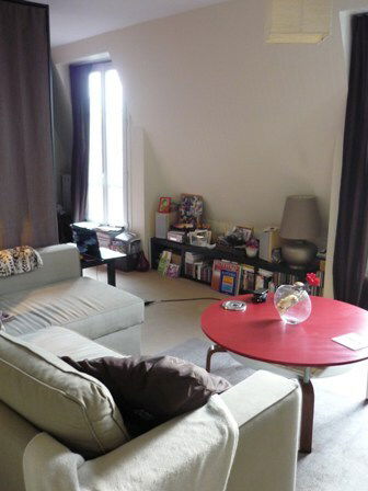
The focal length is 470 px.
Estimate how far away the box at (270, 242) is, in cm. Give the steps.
Edge pixels: (269, 227), (268, 262)
Real size ~ 32.1 cm
Size in the image = sqrt((269 - 268)**2 + (262 - 227)**2) = 35 px
Distance = focal length * real size / size in the image = 470 * 32.1 / 35 = 431.1 cm
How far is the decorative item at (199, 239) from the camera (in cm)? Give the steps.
Edge pixels: (188, 237), (211, 237)
Real size ~ 25.2 cm
Size in the image = 211 - 188 = 23 px
Distance = focal length * real size / size in the image = 470 * 25.2 / 23 = 515.0 cm
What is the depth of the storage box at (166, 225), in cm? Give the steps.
Edge pixels: (165, 212), (165, 238)
Real size ~ 30.2 cm
Size in the image = 238 - 212 = 26 px
Distance = focal length * real size / size in the image = 470 * 30.2 / 26 = 545.9 cm
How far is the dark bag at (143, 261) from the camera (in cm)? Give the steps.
Edge pixels: (142, 250), (141, 272)
Real size ~ 21.7 cm
Size in the image = sqrt((142 - 141)**2 + (272 - 250)**2) = 22 px
Distance = focal length * real size / size in the image = 470 * 21.7 / 22 = 463.6 cm
